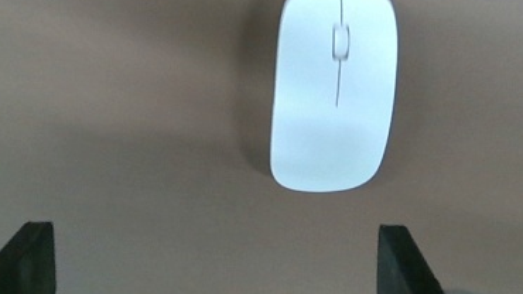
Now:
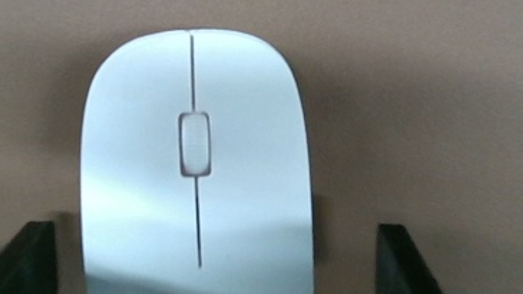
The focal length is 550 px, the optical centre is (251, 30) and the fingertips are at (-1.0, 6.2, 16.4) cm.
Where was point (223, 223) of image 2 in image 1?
[351, 86]
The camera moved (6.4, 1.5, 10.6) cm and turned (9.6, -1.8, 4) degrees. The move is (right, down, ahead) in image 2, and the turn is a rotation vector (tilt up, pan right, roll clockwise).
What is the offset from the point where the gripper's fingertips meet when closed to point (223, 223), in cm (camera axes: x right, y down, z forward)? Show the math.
Same point in image 1: (351, 86)
Lens distortion: small
Corrected for the turn = (351, 86) rotated by (-9.6, 1.8, -4) degrees = (379, 174)
Parallax in x = 379 − 223 = 156 px
Pixels from centre = 379 − 251 = 128 px
Depth = (focal length × move right − pixels from centre × move ahead) ÷ parallax = (550 × 6.4 − 128 × 10.6) ÷ 156 = (3520 − 1356.8) ÷ 156 = 2163.2 ÷ 156 = 13.9 cm
Right of the camera = (x − centre x) × depth ÷ focal length = (223 − 251) × 13.9 ÷ 550 = -0.7 cm
Down from the camera = (y − centre y) × depth ÷ focal length = (223 − 30) × 13.9 ÷ 550 = 4.9 cm
Offset = (right, down, depth) − fingertips = (-0.7, 4.9, 13.9) − (-1.0, 6.2, 16.4) = (0.3, -1.3, -2.5) cm
Between the fingers? maybe
